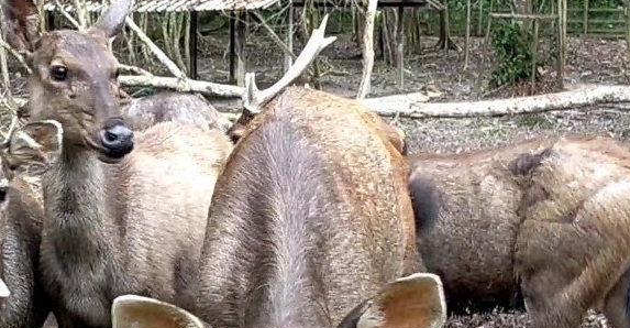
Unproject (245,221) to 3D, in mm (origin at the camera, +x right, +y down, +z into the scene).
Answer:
(-226, 188, 4517)

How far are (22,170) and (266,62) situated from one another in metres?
19.5

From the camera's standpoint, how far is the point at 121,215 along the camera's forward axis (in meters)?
5.87

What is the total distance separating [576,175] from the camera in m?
6.59

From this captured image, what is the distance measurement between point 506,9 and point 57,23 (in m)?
9.67

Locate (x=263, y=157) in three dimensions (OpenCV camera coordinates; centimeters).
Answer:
(-18, -2, 471)

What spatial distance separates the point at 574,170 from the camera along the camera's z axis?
662 centimetres

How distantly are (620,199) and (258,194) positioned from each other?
2.41 meters

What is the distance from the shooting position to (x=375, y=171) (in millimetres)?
5205

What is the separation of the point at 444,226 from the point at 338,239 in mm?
2510

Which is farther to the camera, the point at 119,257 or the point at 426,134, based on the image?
the point at 426,134

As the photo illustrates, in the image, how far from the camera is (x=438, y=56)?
2623 centimetres

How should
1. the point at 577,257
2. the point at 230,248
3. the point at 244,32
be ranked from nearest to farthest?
the point at 230,248 → the point at 577,257 → the point at 244,32

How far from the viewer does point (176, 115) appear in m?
7.98

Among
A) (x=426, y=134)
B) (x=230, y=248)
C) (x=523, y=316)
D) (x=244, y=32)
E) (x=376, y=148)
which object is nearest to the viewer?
(x=230, y=248)

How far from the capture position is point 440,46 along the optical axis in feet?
89.1

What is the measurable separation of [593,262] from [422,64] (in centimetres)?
1863

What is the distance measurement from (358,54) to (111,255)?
2056 cm

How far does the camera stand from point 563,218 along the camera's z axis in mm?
6524

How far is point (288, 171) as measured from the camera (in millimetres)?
4625

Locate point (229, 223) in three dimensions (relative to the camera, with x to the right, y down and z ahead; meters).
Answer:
(-0.28, 0.20, 4.58)

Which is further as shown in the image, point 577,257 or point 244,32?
point 244,32

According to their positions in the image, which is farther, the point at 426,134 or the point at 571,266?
the point at 426,134
